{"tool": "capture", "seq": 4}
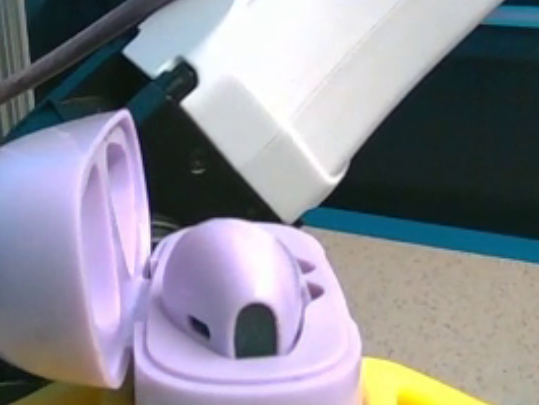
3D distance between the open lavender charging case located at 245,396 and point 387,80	157 millimeters
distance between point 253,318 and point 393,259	675 millimeters
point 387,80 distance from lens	207 millimeters
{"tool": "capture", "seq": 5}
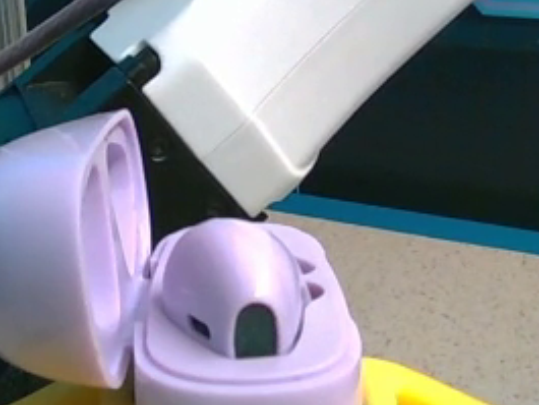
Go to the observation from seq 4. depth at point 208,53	187 millimeters
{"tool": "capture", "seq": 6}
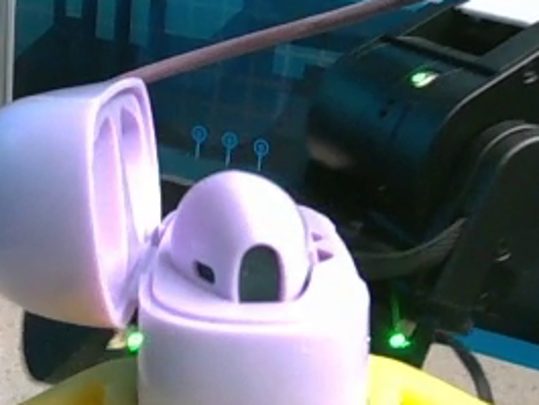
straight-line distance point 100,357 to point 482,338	655 millimeters
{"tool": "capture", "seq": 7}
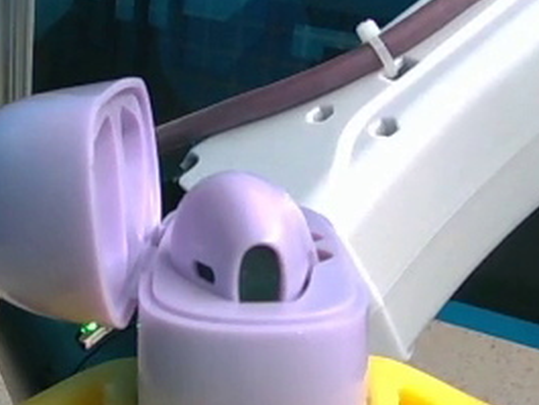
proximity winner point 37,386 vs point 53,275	point 53,275
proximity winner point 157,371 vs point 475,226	point 157,371
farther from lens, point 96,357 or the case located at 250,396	point 96,357
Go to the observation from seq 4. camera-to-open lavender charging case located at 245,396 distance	61 millimeters
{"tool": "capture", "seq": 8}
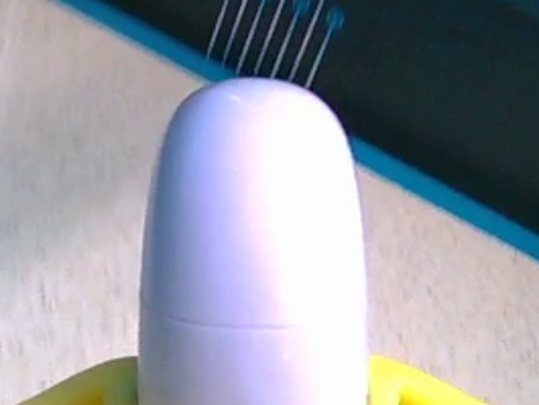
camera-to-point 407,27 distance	709 millimeters
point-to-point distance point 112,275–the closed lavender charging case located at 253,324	419 millimeters
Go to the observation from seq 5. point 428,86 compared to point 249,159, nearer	point 249,159
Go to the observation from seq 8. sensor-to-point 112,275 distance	470 millimeters
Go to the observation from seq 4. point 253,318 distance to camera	64 millimeters
